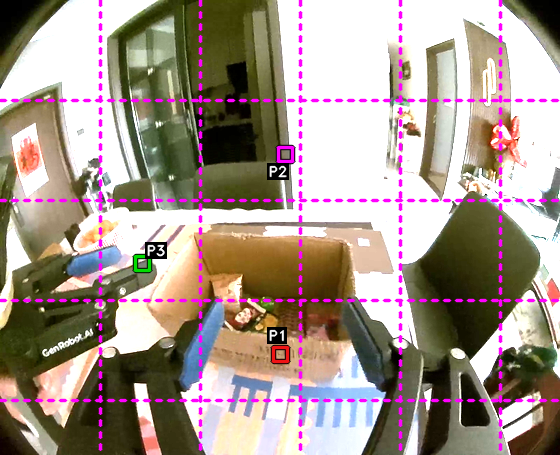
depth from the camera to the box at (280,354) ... 0.2 meters
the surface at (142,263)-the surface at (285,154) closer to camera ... The surface at (142,263)
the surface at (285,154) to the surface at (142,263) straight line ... 1.3 meters
